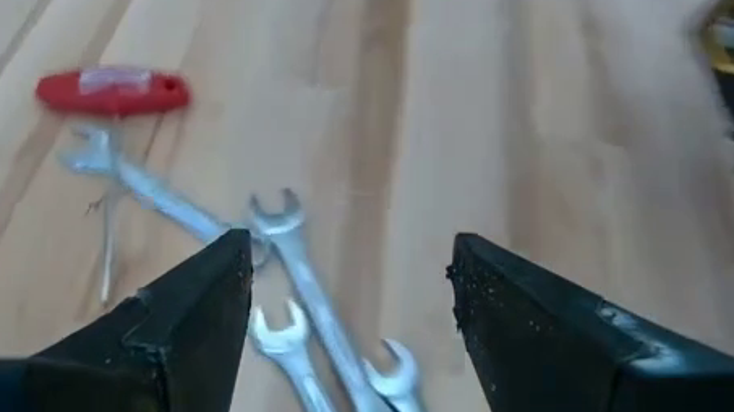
Q1. In which lateral direction, left or right, does the slim silver wrench at pixel (281, 227) sit relative to the gripper?
A1. left

Q2. State whether the red tool handle appears left or right of the gripper.
A2. left

Q3. How far forward, along the gripper's axis, is the red tool handle from the tips of the jaws? (Unit: cm) Just the number.
A3. 17.5

